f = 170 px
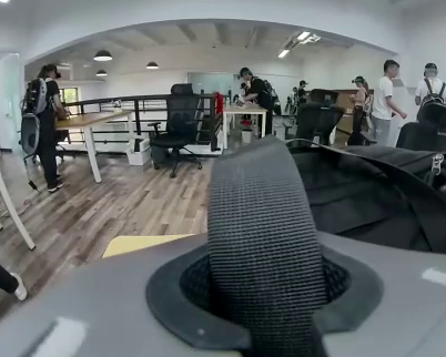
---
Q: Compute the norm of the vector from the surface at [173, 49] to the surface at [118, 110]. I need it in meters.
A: 3.93m
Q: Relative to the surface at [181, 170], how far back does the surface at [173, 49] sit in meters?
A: 2.23m
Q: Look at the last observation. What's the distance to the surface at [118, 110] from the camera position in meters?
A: 2.37m
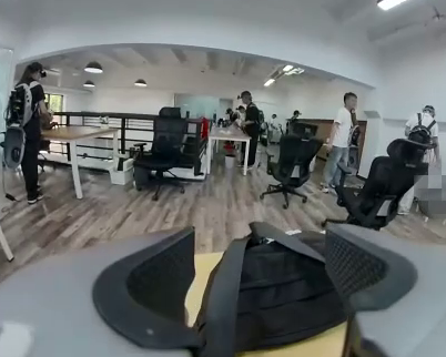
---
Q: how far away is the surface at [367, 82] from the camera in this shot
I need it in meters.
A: 2.27m
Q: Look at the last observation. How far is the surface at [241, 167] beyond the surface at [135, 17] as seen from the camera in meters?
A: 1.99m
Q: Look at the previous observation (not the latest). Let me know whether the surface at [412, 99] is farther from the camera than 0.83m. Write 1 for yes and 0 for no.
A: 1
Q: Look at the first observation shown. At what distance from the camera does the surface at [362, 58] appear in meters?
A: 2.68m
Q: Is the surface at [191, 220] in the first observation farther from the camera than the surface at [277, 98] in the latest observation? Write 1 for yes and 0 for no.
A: 0
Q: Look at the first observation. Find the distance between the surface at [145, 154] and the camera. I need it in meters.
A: 2.64m
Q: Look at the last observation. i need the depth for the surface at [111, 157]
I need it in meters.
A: 2.93m
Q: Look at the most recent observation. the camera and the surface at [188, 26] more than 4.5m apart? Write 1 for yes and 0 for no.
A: 0
